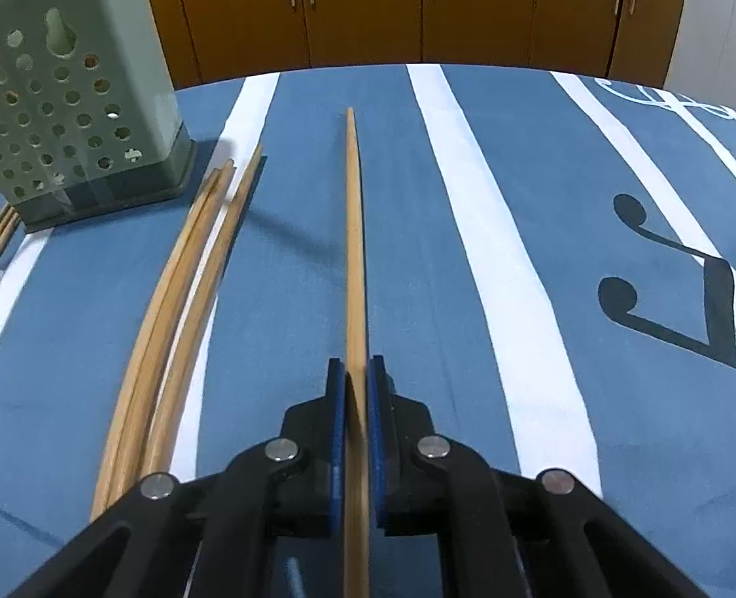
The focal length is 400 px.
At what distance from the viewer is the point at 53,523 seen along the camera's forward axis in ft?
0.316

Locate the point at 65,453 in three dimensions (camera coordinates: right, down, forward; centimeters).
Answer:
(-11.6, 6.3, 11.4)

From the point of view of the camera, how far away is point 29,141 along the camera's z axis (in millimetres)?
145

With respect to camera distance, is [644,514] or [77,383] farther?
[77,383]

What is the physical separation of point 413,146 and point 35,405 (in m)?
0.235

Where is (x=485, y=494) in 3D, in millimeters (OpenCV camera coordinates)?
(22, 37, 67)

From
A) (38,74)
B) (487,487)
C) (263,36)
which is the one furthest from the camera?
(263,36)

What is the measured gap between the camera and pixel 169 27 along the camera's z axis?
0.953m

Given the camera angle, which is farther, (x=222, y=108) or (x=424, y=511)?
(x=222, y=108)

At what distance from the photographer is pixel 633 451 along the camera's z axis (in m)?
0.111

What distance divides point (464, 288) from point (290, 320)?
0.069m

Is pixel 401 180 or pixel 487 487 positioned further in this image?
pixel 401 180

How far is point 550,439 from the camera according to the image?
0.118 m

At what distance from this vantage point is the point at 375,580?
9.5 cm

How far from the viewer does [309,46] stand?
1.111 metres

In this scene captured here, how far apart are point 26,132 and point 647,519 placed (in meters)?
0.321

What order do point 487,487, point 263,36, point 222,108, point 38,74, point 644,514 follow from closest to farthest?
1. point 487,487
2. point 644,514
3. point 38,74
4. point 222,108
5. point 263,36

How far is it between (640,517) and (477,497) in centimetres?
8.6

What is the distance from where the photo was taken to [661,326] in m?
0.139

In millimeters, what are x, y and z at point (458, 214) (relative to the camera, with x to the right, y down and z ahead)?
(42, -39, 181)

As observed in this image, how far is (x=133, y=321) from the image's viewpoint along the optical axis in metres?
0.151

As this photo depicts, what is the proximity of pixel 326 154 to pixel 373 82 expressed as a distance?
10.2 centimetres

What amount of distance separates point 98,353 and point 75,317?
0.029 m
